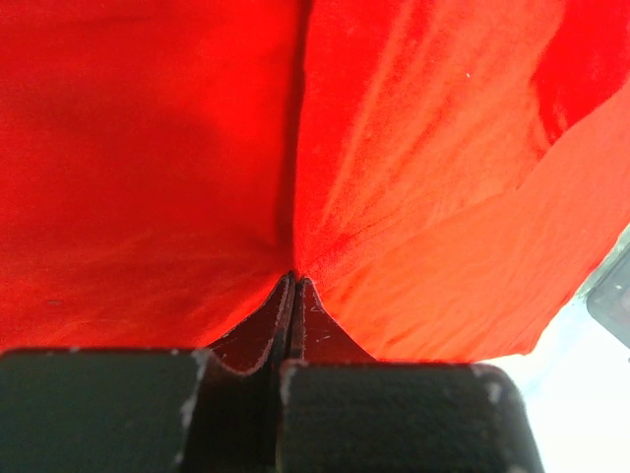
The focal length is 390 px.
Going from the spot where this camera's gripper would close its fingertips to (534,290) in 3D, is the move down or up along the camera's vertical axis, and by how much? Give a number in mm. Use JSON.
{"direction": "down", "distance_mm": 33}

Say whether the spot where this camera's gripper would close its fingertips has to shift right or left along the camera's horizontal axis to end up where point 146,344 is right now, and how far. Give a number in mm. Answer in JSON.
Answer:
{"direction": "left", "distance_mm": 57}

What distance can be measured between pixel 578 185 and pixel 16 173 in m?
0.339

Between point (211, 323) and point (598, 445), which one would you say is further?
point (598, 445)

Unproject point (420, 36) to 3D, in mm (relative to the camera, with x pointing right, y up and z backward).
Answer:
(38, 71, -134)

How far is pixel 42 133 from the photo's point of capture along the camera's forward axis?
0.290 ft

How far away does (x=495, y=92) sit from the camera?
0.576 feet

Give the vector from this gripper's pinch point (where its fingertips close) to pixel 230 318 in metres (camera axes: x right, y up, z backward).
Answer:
(-0.028, -0.015, -0.010)

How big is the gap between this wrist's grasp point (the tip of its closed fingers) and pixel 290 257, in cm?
1.6

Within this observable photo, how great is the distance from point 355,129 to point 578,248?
0.355m

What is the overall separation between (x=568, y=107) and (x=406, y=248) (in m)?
0.120

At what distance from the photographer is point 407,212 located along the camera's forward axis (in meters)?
0.184

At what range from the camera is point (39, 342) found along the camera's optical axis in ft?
0.387

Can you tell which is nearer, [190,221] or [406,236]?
[190,221]

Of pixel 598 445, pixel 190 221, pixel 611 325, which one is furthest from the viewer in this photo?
pixel 598 445

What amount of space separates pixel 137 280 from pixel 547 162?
0.806ft

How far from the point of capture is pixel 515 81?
0.590ft

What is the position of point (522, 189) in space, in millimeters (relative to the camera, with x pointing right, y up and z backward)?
(133, 31, -244)

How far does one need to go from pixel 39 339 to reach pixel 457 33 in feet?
0.579

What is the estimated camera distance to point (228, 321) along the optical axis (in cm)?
15.9

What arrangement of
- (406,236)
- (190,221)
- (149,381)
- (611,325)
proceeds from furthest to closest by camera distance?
(611,325) → (406,236) → (190,221) → (149,381)

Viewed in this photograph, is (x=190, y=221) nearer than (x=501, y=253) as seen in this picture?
Yes

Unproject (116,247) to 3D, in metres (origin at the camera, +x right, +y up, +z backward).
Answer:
(-0.059, -0.003, -0.115)

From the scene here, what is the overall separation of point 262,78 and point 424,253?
14.7 centimetres

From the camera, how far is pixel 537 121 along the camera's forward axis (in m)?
0.210

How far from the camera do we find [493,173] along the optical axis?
0.697 ft

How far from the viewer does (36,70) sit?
0.268 ft
